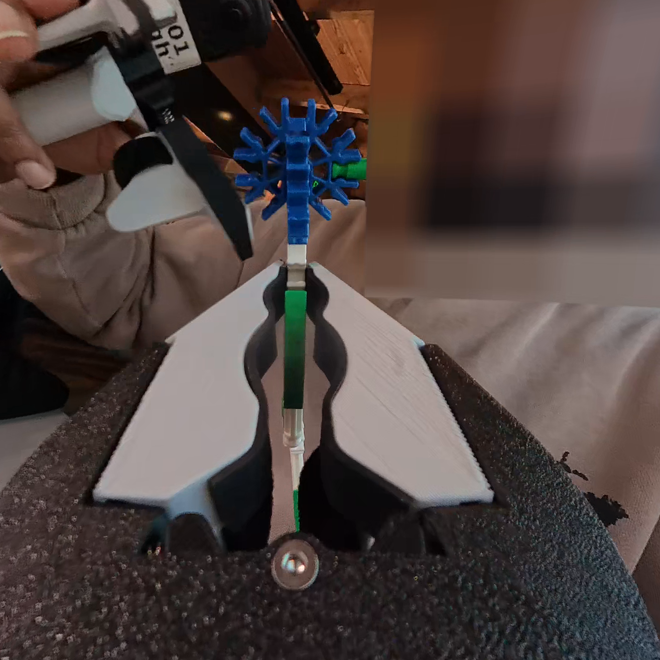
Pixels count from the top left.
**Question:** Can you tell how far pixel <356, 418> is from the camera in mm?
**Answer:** 79 mm

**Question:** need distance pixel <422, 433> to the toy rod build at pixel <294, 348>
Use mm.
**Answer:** 56 mm

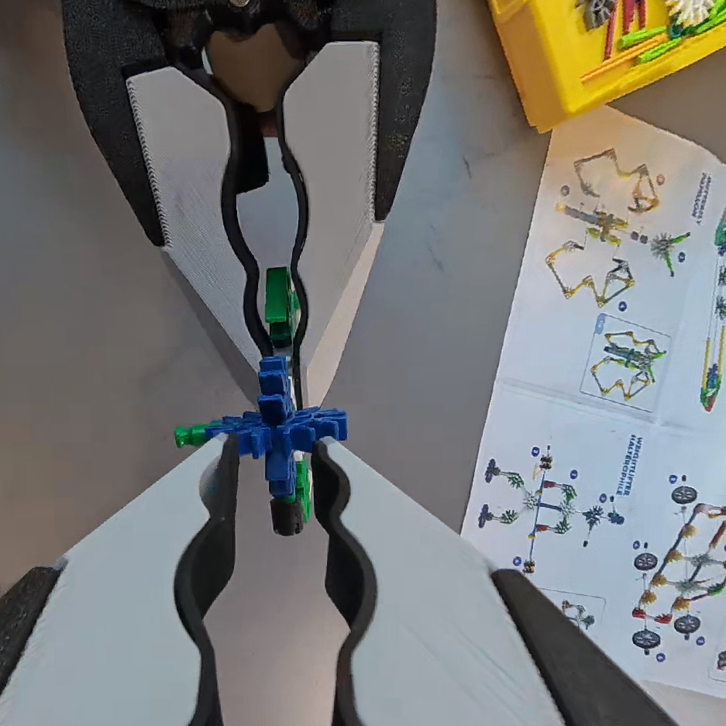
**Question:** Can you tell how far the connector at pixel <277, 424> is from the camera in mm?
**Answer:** 163 mm

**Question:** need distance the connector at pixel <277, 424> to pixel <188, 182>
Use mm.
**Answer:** 70 mm

